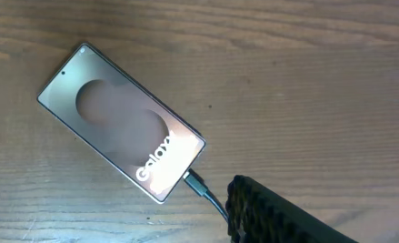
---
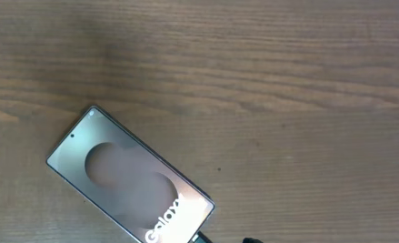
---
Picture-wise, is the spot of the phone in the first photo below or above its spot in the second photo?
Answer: above
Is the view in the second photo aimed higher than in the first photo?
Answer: yes
